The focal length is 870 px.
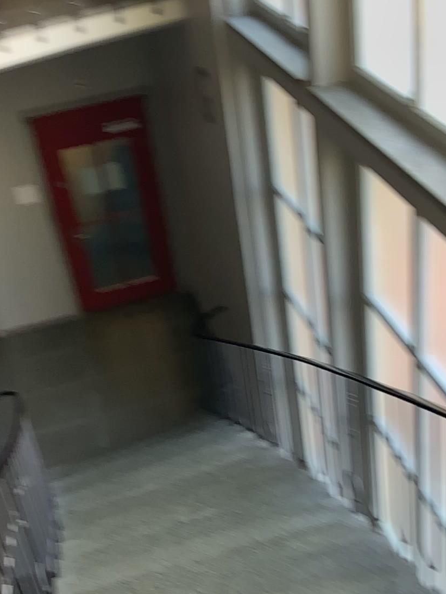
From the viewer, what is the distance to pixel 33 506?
13.0ft

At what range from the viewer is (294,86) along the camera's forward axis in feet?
14.9

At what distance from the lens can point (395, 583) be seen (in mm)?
3584

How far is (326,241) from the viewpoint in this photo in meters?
4.91

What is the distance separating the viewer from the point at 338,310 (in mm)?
4991

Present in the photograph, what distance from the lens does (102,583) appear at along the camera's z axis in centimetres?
424

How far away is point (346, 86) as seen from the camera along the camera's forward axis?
4.09 m

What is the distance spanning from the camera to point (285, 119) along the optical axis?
16.3 feet

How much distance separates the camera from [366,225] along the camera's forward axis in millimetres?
4530

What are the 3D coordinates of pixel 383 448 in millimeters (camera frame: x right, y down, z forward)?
(772, 731, 4131)

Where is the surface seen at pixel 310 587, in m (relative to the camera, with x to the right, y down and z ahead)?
(0.38, 1.26, 3.70)
